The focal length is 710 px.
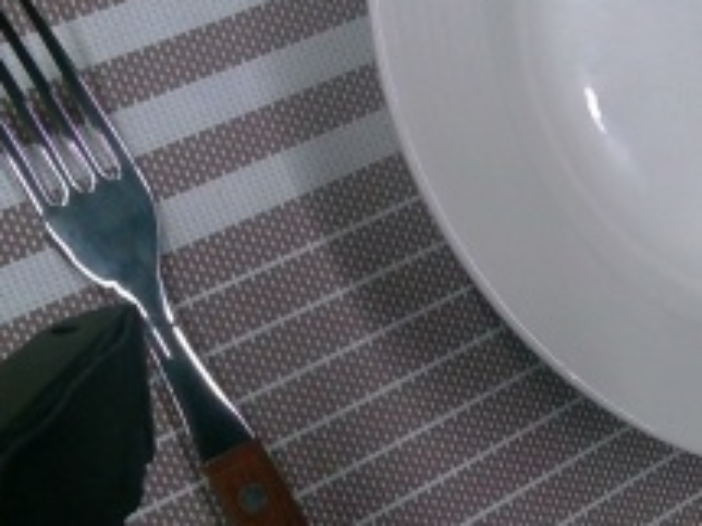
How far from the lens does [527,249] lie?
0.495 ft

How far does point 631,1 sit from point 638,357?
9.4 cm

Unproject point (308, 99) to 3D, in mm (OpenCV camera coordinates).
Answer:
(-10, -39, 174)

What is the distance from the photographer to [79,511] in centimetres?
7.5

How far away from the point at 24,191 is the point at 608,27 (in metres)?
0.147

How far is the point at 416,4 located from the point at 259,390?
0.298ft

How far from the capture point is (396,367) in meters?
0.170

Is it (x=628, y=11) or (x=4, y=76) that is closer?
(x=4, y=76)

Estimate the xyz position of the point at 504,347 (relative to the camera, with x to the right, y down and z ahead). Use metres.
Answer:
(0.038, 0.021, 0.175)

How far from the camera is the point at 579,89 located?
7.04 inches

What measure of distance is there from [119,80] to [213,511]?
100mm

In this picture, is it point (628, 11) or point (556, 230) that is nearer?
point (556, 230)

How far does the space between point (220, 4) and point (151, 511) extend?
0.118 metres

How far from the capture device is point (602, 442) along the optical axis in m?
0.177

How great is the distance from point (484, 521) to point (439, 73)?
10.5 cm

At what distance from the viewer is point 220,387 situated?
0.161 m

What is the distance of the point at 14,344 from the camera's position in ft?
0.516

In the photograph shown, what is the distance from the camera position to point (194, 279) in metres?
0.164

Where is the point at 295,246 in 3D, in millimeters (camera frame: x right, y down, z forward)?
(-13, -4, 169)

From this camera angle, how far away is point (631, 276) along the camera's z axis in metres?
0.164
